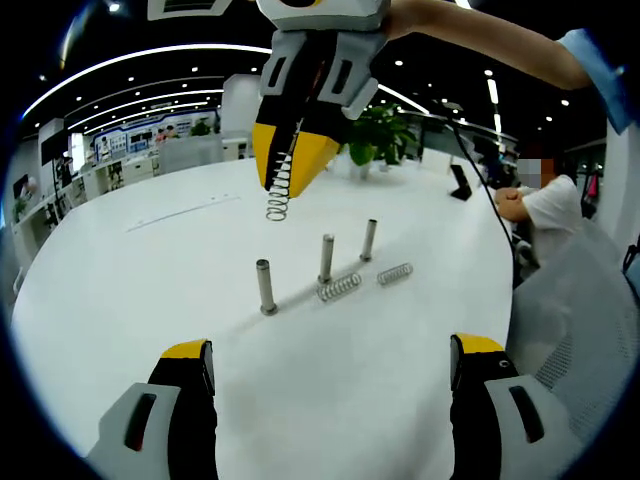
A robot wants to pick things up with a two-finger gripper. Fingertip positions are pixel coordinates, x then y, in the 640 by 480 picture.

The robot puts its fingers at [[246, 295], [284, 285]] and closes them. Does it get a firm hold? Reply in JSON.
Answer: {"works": true}

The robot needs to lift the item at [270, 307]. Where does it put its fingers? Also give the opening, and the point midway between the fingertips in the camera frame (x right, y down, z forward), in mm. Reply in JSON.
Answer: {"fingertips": [[252, 292], [279, 287]], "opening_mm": 26, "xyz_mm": [-58, 44, 186]}

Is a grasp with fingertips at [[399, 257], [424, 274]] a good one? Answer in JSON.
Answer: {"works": false, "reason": "misses"}

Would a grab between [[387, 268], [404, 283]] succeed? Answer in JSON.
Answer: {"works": true}

